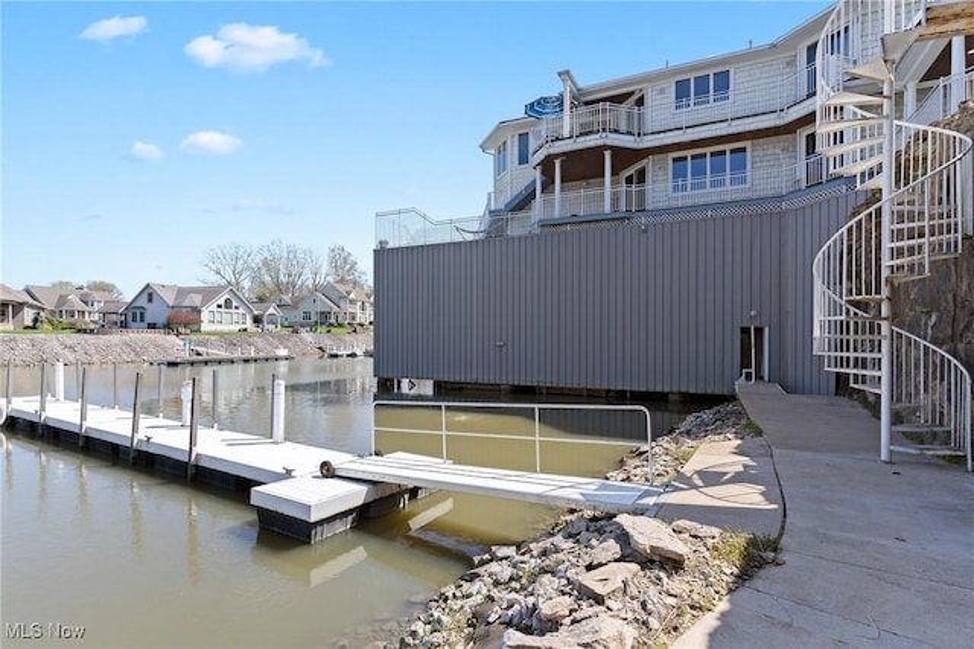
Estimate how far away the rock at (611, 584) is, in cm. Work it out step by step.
Edge pixels: (579, 591), (640, 567)
Real size ≈ 34.8 cm
Size in pixels = sqrt((640 - 579)^2 + (591 - 567)^2) = 66 px
Focal length ≈ 570 px
Depth = focal length * real size / size in pixels = 570 * 34.8 / 66 = 300.5 cm
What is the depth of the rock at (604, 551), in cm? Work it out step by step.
Edge pixels: (590, 560), (621, 548)
Real size ≈ 20.7 cm
Size in pixels = sqrt((621 - 590)^2 + (560 - 548)^2) = 33 px
Depth = focal length * real size / size in pixels = 570 * 20.7 / 33 = 357.5 cm
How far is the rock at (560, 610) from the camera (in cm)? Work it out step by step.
Edge pixels: (539, 616), (576, 603)
Real size ≈ 19.4 cm
Size in pixels = sqrt((576 - 539)^2 + (616 - 603)^2) = 39 px
Depth = focal length * real size / size in pixels = 570 * 19.4 / 39 = 283.5 cm
